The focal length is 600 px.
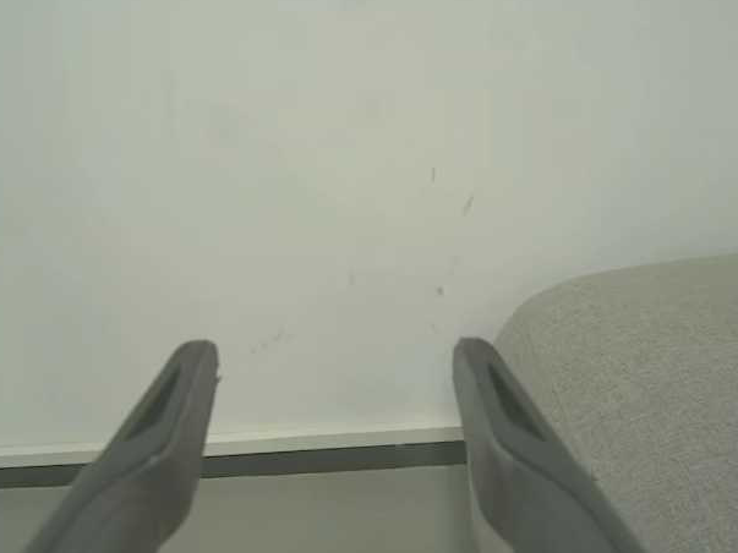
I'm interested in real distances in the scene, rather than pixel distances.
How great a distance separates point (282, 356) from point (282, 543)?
0.728 feet

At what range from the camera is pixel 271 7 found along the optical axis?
1.692 feet

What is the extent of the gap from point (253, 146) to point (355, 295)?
0.585 feet

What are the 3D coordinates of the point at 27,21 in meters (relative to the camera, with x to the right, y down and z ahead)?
(-0.292, -0.218, 0.526)

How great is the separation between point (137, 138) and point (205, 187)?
73 mm

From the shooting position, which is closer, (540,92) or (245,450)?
(540,92)

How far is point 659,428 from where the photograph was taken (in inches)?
12.07

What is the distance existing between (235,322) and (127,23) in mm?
297

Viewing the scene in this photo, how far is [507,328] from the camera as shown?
475mm

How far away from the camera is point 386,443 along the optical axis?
70.2 centimetres

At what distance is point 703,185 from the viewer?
560 millimetres

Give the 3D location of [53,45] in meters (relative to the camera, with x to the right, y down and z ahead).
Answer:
(-0.274, -0.200, 0.535)

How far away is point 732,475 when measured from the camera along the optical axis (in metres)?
0.270

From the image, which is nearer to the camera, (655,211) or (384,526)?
(655,211)

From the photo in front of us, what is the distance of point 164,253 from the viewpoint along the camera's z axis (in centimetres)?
61.7

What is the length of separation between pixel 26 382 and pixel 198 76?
42.8 cm

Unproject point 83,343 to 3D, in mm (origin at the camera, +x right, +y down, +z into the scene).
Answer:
(-324, 76, 670)

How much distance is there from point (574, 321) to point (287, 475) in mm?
478

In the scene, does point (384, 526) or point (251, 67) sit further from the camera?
point (384, 526)

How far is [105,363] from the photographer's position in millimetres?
682

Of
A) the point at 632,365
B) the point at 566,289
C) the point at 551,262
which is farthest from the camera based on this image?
the point at 551,262

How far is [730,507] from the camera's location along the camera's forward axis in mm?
257

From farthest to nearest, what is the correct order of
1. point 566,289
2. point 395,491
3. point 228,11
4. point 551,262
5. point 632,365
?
point 395,491 → point 551,262 → point 228,11 → point 566,289 → point 632,365
